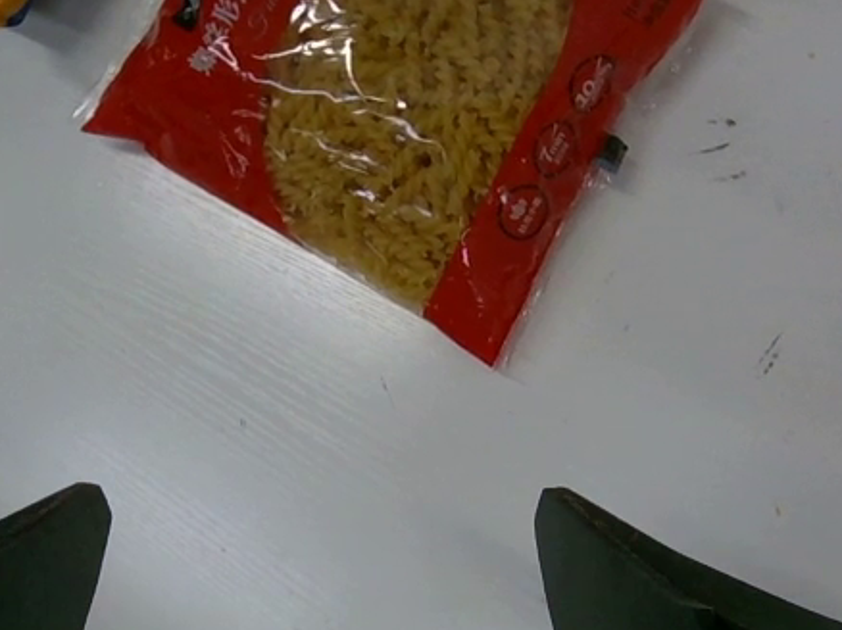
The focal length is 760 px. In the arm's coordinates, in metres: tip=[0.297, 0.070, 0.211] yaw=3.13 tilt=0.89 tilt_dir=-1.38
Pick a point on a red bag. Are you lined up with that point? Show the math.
Red bag: pixel (404, 108)
Where the gripper would land, going straight down: (443, 447)
Offset right in the picture ≈ -0.011 m
Offset up in the picture ≈ 0.137 m
Picture right, in the arm's axes = (cos(yaw), sin(yaw)) = (cos(3.13), sin(3.13)) = (-1.000, 0.012)
Picture up, in the arm's axes = (-sin(yaw), cos(yaw)) = (-0.012, -1.000)
Move = offset right · picture right + offset up · picture up = -0.011 · (-1.000, 0.012) + 0.137 · (-0.012, -1.000) = (0.009, -0.137) m
New position = tip + move = (0.297, 0.070) + (0.009, -0.137) = (0.306, -0.067) m
Length of the move = √(0.009² + (-0.137)²) = 0.137 m
Lined up (within 0.02 m)? 0.137 ≥ 0.02, so no
